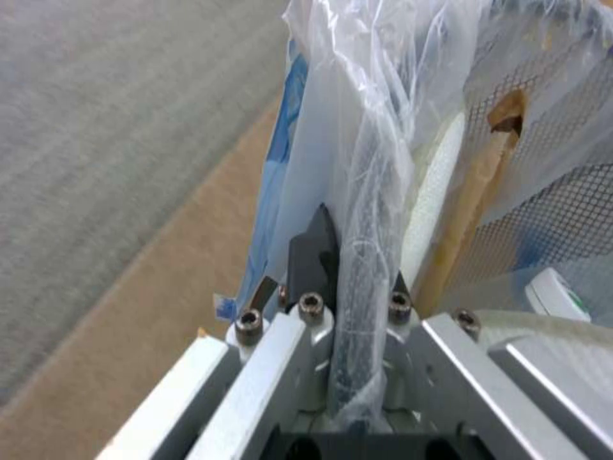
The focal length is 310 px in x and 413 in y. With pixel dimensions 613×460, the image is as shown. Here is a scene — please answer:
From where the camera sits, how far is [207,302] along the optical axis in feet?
1.774

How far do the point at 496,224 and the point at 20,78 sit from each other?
0.939m

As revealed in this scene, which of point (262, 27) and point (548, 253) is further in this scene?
point (262, 27)

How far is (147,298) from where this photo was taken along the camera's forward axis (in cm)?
51.9

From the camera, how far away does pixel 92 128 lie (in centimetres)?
66.7

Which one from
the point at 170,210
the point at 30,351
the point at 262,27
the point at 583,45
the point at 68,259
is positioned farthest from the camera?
the point at 262,27

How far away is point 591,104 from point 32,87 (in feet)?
3.082

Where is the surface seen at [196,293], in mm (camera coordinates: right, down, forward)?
(-192, 79, 544)

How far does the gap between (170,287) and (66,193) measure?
0.837ft

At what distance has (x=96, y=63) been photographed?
765 mm

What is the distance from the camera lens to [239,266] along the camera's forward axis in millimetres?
587

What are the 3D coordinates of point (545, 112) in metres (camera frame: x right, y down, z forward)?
(0.130, -0.050, 0.168)

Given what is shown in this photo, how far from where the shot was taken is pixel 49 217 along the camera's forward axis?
0.550 meters

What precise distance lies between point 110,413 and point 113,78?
60.8 centimetres

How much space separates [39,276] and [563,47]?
0.671m

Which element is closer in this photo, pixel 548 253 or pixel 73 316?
pixel 548 253

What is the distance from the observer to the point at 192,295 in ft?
1.774

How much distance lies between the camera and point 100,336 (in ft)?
1.557

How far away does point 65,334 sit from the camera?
0.468 metres

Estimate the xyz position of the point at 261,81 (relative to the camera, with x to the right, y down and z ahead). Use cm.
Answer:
(-13.0, -32.5, 88.5)

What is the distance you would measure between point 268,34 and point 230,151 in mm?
456

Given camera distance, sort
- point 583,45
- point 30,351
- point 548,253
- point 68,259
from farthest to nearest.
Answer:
point 68,259, point 30,351, point 548,253, point 583,45
